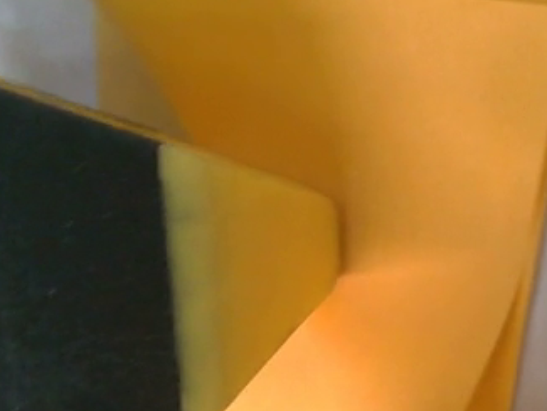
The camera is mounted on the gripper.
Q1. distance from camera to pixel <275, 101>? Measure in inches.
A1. 4.4 inches

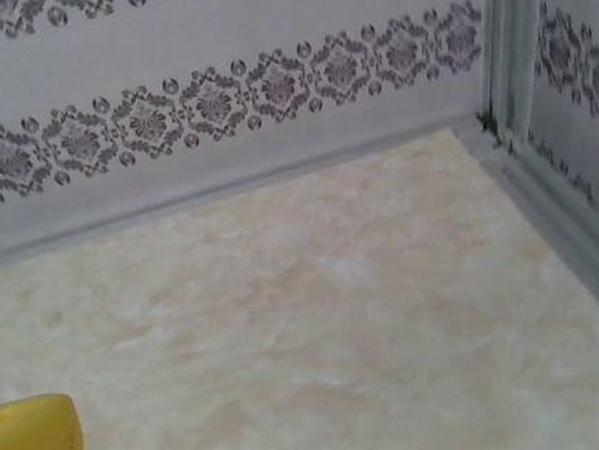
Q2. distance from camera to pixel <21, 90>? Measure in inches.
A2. 16.9 inches

